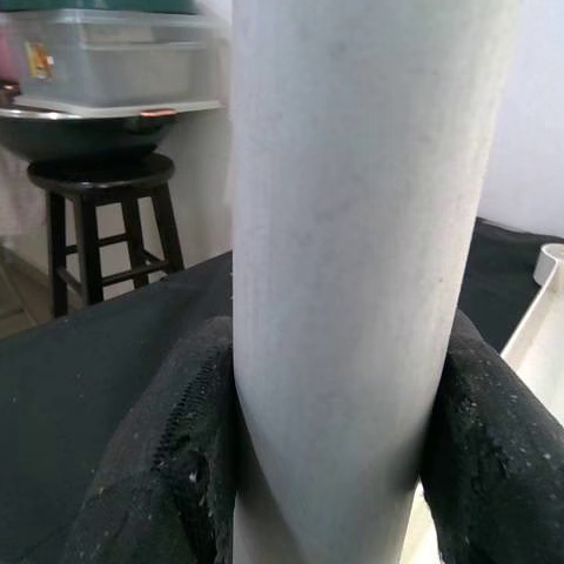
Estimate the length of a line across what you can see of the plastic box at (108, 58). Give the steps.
Actual size ≈ 32.9 cm
Edge pixels: (15, 58), (212, 58)
Size in the image = 212 - 15 = 197 px
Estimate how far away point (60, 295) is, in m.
1.004
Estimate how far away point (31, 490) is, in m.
0.233
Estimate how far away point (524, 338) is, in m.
0.320
